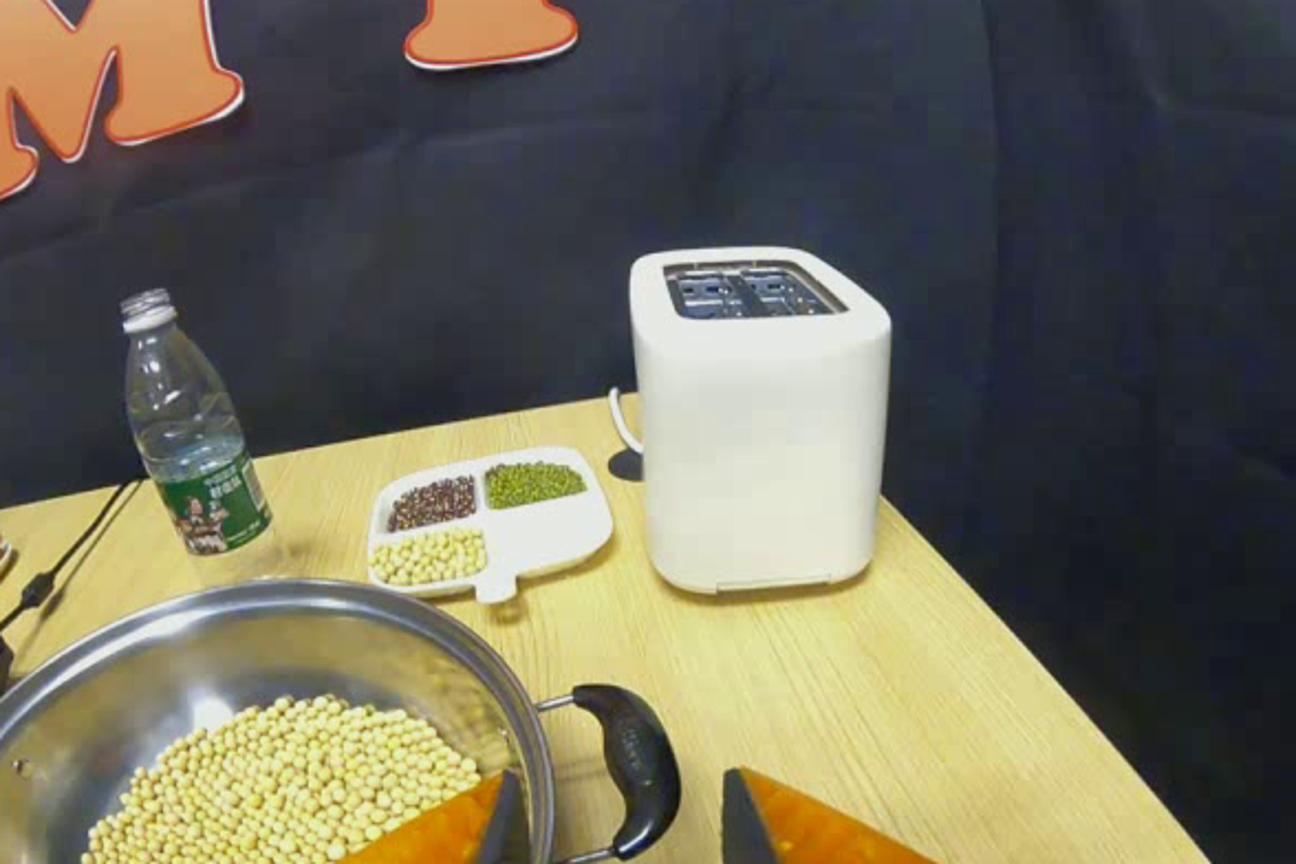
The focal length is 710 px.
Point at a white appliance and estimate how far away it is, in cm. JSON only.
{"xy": [761, 333], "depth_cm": 29.4}
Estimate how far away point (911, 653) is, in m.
0.309
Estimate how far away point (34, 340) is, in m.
0.561
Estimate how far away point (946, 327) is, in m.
0.720
